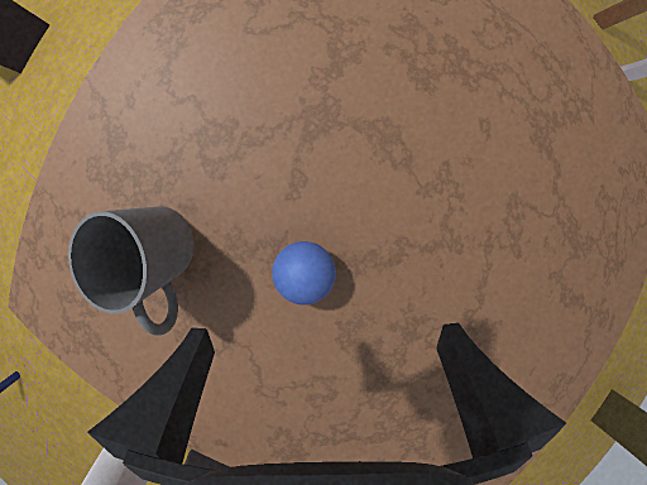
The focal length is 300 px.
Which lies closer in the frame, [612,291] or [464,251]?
[464,251]

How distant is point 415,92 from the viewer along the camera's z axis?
278mm

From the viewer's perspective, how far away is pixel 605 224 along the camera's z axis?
32.9cm

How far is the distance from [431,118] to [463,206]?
0.101m

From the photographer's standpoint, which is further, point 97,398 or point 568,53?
point 97,398

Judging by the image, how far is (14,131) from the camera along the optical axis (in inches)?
34.79

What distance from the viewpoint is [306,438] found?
32.7 cm

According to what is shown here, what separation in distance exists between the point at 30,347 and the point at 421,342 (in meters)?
1.980

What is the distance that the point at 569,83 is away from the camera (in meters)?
0.292

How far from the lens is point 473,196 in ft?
0.985

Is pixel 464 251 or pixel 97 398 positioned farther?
pixel 97 398

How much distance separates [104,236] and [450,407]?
449mm

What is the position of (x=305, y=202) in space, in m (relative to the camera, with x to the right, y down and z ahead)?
(-0.018, -0.038, 0.285)

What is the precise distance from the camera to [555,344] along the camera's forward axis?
0.348 meters

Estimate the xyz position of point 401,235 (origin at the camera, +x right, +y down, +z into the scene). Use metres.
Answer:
(0.079, -0.007, 0.299)

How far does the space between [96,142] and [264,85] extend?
0.199 metres

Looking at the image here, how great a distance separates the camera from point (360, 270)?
0.984 feet
